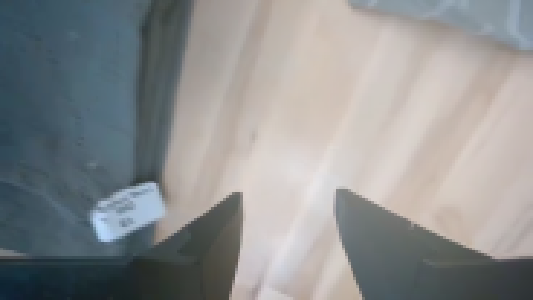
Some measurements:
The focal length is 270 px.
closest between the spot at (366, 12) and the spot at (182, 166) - The spot at (366, 12).
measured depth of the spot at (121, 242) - 22.8 centimeters.
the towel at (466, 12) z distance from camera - 18.0 centimeters.
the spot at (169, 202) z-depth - 22.1 centimeters.
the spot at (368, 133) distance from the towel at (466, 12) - 10.2 centimeters.
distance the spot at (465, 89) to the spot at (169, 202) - 24.1 centimeters.
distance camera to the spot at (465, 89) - 19.4 centimeters.
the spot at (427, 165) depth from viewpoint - 20.7 centimeters.
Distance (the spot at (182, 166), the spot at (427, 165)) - 19.1 centimeters.
